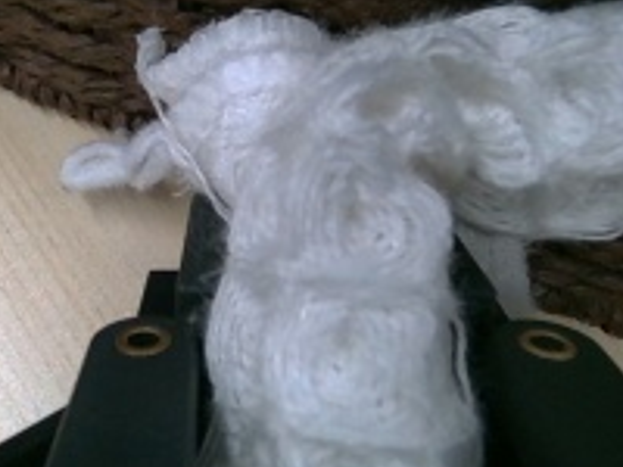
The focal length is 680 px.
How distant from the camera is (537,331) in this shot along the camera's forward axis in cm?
7.8

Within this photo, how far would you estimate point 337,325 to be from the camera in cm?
6.5

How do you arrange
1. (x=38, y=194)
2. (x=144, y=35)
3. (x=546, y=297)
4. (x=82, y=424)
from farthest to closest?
1. (x=38, y=194)
2. (x=546, y=297)
3. (x=144, y=35)
4. (x=82, y=424)

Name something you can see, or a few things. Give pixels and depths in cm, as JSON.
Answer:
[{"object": "bunched white cloth", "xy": [390, 166], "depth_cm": 7.0}]

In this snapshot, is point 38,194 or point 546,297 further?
point 38,194

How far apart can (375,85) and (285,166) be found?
0.50 inches

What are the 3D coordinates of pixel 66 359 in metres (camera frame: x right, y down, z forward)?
(-0.043, 0.022, 0.116)

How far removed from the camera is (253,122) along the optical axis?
77mm

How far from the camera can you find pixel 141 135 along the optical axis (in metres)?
0.097

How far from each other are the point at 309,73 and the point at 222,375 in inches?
1.33

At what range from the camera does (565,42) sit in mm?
66

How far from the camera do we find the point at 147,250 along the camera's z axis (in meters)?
0.125

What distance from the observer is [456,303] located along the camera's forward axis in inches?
2.83

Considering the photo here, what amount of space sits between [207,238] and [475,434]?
0.125 ft

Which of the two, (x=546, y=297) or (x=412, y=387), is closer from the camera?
(x=412, y=387)

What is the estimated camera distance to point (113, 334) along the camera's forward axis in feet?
0.243

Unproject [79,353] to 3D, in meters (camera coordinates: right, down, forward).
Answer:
(-0.041, 0.021, 0.117)

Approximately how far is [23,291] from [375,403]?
0.264ft
